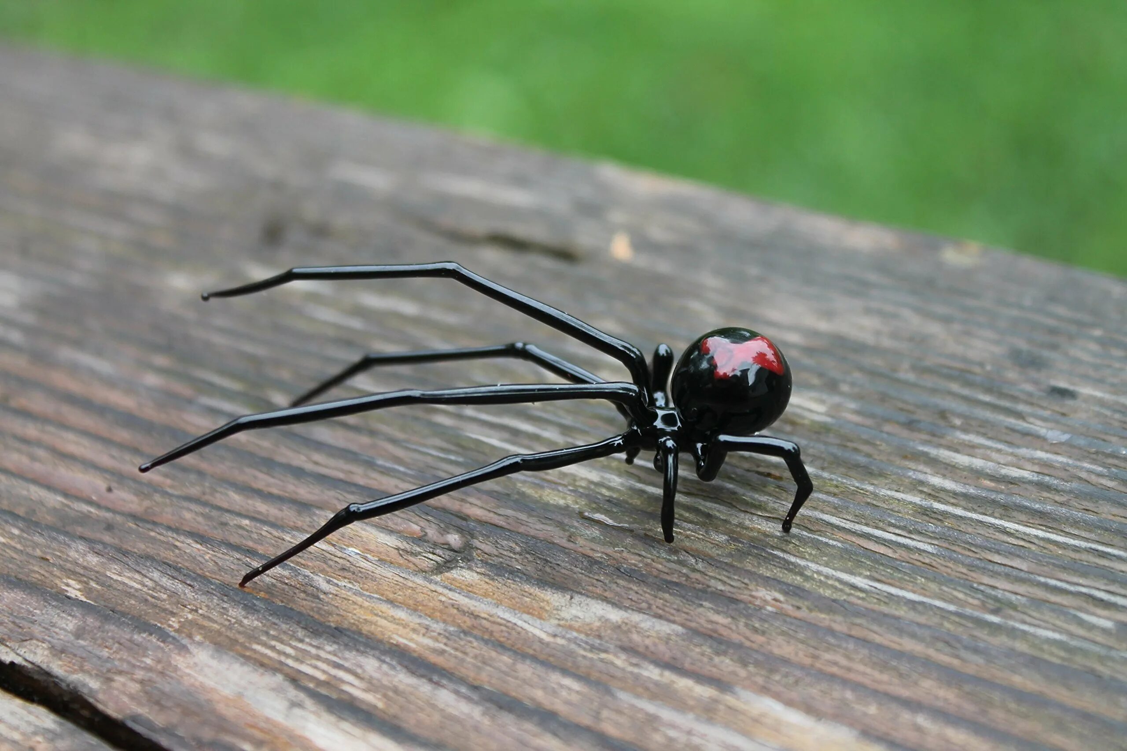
Along the camera's viewing axis, how much farther is pixel (x=835, y=418) than pixel (x=35, y=580)? A rough figure will do.
Answer:
roughly 2 centimeters
Along the camera's viewing axis, how much farther is pixel (x=997, y=323) than pixel (x=474, y=587)? A rough figure will do.
Answer:
roughly 3 centimeters
Please tell me the depth of the black widow spider figurine located at (x=654, y=415) as seen from the camera. A rough figure will do.
Answer:
roughly 15 centimeters
Compute the norm of the vector from pixel (x=835, y=418) to the black widow spider figurine located at (x=654, y=415). A rough figure will do.
Answer:
roughly 2 centimeters
How far apart, point to point, are pixel (x=474, y=587) and pixel (x=997, y=323)? A rough figure will do.
Answer:
roughly 7 centimeters
